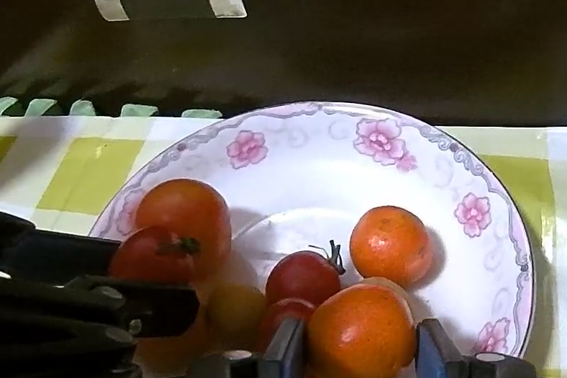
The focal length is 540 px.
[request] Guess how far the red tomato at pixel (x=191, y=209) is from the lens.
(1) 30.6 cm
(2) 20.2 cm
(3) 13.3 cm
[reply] (2)
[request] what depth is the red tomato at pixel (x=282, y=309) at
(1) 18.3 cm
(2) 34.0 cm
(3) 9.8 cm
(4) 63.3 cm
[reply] (1)
